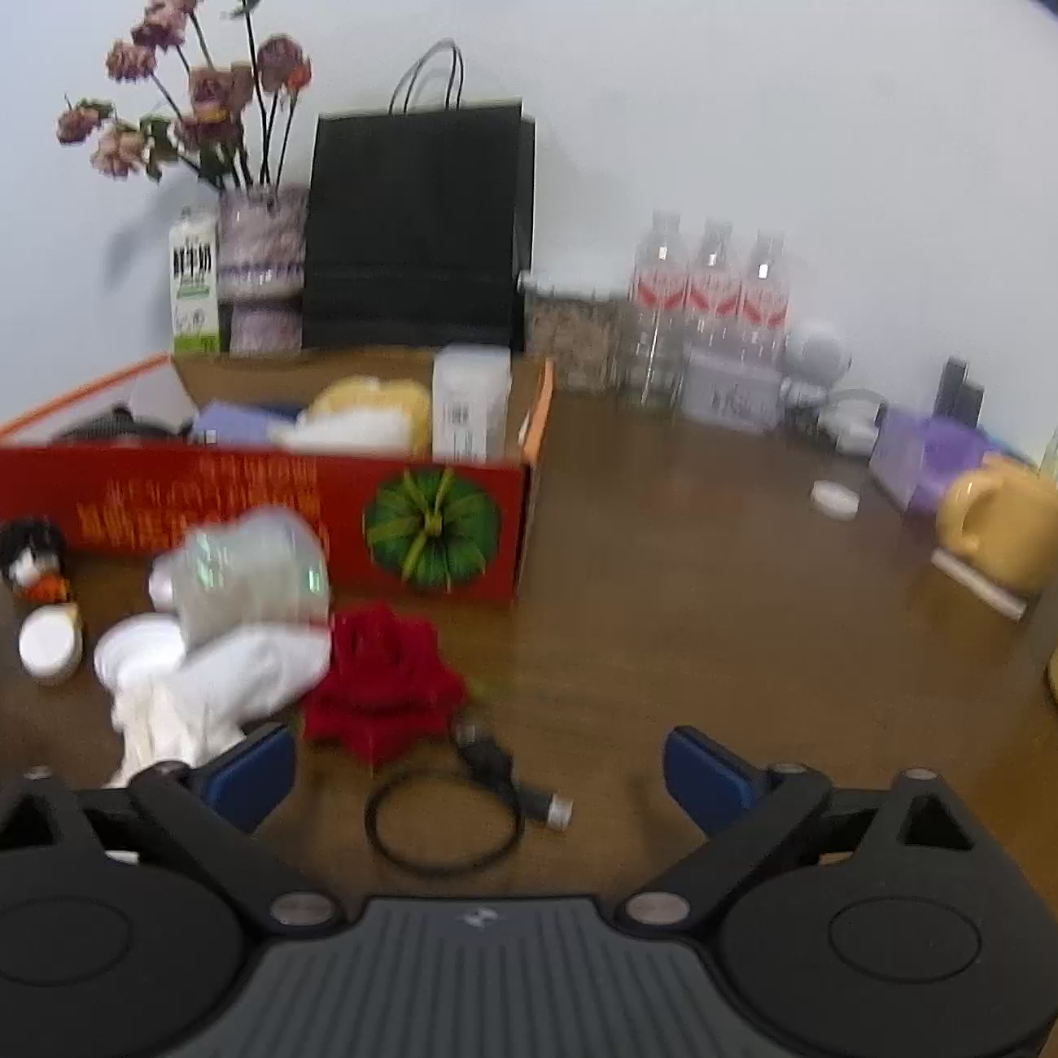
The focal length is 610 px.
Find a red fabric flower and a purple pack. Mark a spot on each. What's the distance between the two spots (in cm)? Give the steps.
Red fabric flower: pixel (384, 684), depth ≈ 19.2 cm
Purple pack: pixel (922, 455), depth ≈ 41.3 cm
Offset in the image plane ≈ 43.5 cm
Depth offset = 41.3 − 19.2 = 22.1 cm
Distance = √(offset in the image plane² + depth offset²) = √(43.5² + 22.1²) = 48.8 cm
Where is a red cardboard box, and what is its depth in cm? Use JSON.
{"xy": [253, 497], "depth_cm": 26.1}
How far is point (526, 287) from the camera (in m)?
0.598
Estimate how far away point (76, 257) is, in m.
0.793
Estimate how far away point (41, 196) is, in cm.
73.5
